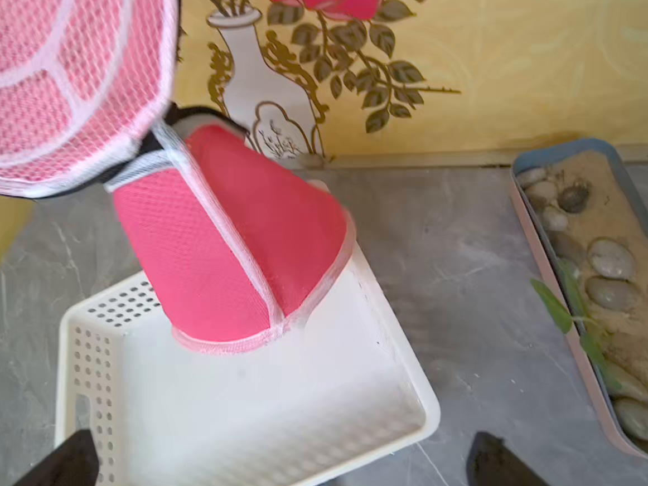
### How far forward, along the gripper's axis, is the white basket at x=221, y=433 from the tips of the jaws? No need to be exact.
About 20 centimetres.

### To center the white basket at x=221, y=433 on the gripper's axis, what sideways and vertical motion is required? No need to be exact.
Left by 6 centimetres, down by 26 centimetres.

